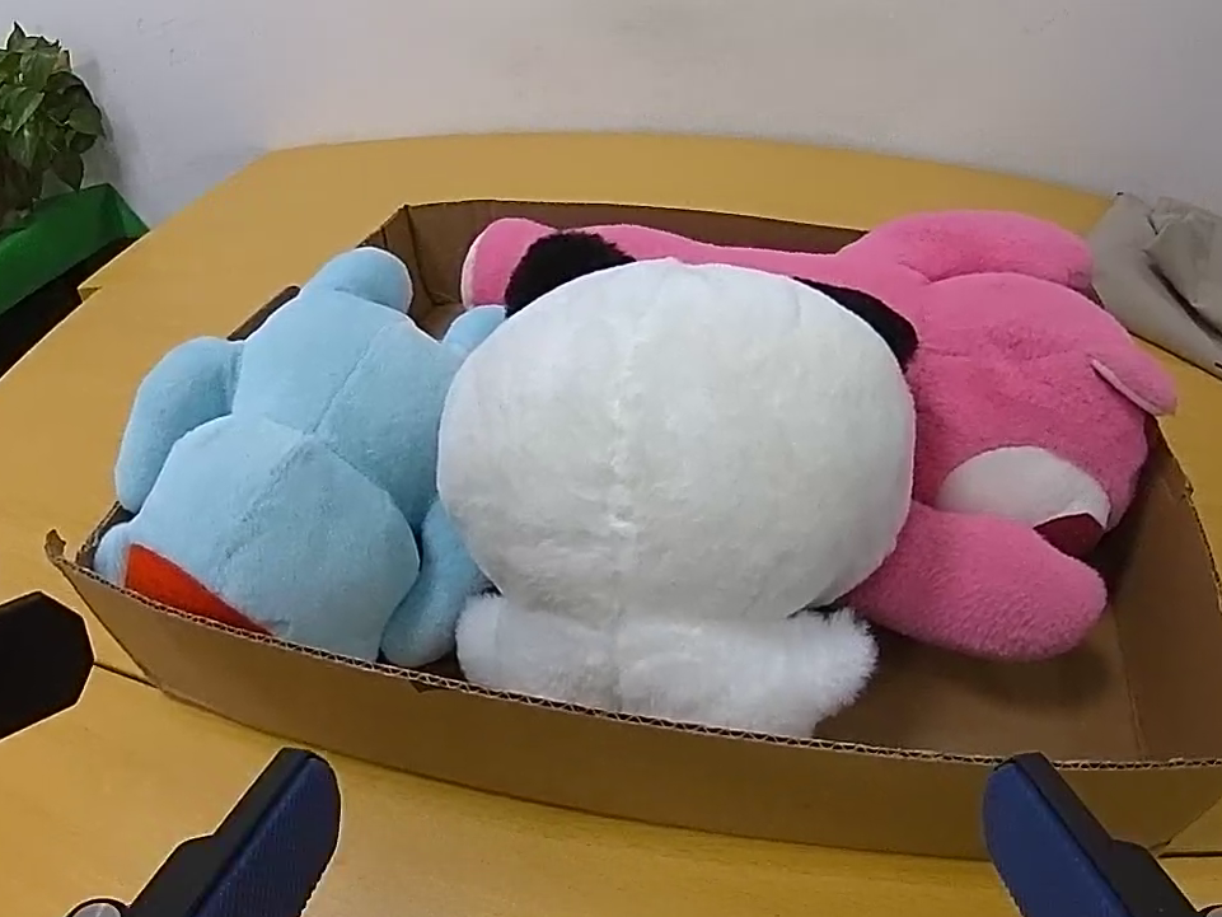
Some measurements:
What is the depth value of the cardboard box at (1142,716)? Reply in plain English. From the viewpoint of this photo, the cardboard box at (1142,716) is 28.5 cm away.
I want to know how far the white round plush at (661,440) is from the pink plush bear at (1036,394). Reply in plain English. The segment joining the white round plush at (661,440) and the pink plush bear at (1036,394) has a length of 16.9 cm.
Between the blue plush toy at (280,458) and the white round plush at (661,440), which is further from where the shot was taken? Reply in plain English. Between the blue plush toy at (280,458) and the white round plush at (661,440), the one that lies farther from the camera is the blue plush toy.
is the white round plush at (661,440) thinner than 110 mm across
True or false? False.
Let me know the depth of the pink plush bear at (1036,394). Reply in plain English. The distance from the camera to the pink plush bear at (1036,394) is 28.7 cm.
